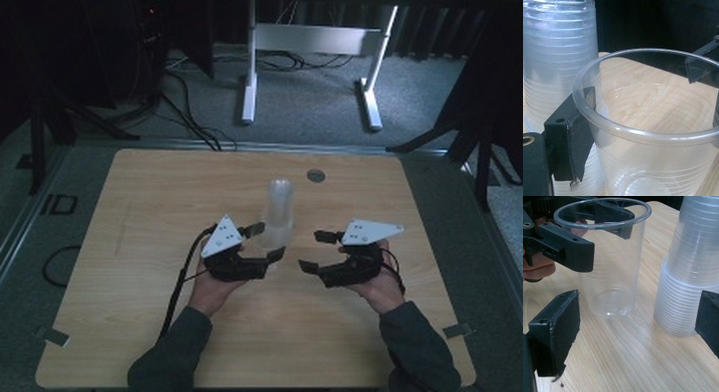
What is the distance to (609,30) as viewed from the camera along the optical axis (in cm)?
146.5

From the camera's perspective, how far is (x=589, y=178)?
0.186 meters

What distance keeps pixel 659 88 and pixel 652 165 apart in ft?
0.214

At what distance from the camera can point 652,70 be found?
0.117 meters

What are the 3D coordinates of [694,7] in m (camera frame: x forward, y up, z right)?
(1.102, 0.533, 0.432)

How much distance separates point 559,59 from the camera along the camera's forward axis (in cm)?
13.2

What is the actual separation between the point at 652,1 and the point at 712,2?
1.278 feet

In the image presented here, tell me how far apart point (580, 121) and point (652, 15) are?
1.349 m

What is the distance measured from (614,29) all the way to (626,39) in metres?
0.124

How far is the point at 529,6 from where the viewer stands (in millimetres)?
121

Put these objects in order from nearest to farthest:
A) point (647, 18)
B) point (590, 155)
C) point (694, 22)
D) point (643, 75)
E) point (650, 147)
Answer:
1. point (650, 147)
2. point (643, 75)
3. point (590, 155)
4. point (694, 22)
5. point (647, 18)

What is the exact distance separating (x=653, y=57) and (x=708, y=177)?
0.190 metres

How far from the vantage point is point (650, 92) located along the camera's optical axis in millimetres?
123

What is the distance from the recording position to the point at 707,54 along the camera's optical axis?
6.53 inches

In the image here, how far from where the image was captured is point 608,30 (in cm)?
146.2

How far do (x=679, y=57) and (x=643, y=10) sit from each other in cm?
133.7

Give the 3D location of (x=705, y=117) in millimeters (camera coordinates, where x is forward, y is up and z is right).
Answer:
(100, -10, 45)

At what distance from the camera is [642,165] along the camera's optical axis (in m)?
0.065

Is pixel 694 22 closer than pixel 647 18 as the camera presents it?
Yes

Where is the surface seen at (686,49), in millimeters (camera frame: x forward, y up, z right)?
(1196, 305, 413)

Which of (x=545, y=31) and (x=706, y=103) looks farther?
(x=545, y=31)

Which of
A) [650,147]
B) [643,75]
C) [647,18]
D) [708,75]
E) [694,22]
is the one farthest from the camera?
[647,18]

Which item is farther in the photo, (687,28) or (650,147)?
(687,28)
